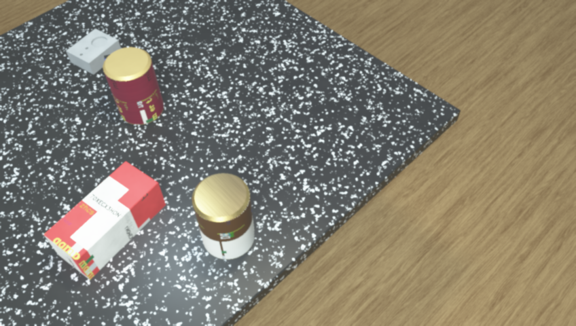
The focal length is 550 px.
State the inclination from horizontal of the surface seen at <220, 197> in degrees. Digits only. 0
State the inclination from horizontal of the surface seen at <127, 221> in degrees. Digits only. 90
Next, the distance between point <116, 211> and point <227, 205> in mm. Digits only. 167
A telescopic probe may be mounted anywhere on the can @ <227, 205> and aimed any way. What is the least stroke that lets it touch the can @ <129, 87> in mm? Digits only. 222
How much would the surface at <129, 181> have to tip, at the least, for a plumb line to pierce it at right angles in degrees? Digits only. 0
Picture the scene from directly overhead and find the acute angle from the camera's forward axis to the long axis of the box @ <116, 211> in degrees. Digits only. 37
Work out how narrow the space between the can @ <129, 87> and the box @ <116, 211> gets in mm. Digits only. 117
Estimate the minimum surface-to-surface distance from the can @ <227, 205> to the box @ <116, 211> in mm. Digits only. 75
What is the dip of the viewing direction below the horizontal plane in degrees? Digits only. 53
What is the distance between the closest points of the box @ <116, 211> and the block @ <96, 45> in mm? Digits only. 265
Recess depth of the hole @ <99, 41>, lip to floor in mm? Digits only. 4
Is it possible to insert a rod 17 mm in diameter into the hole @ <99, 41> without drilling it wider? yes
